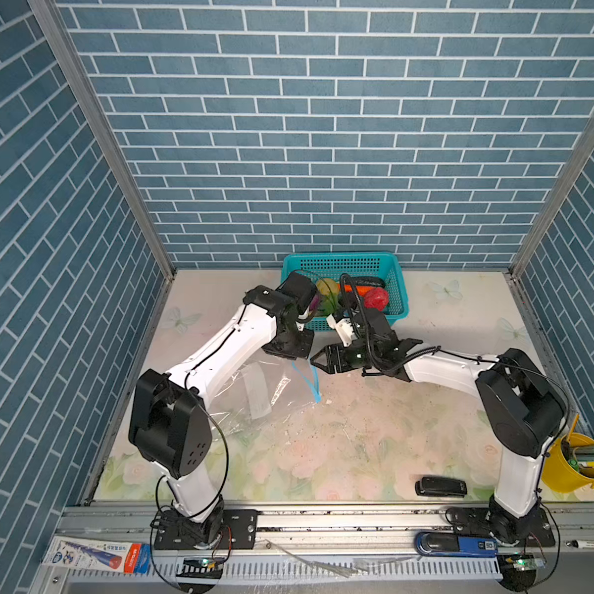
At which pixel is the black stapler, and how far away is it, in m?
(445, 485), 0.784 m
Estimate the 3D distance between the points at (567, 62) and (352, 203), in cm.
57.4
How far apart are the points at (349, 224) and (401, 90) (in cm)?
40.2
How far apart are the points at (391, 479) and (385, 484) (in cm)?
1.9
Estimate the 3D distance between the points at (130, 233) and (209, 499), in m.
0.772
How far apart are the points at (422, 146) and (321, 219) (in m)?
0.342
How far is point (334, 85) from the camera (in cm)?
82.6
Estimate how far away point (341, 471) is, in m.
0.834
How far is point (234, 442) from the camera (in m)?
0.871
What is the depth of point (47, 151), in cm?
73.2
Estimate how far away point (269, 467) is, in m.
0.835
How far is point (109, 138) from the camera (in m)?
0.894
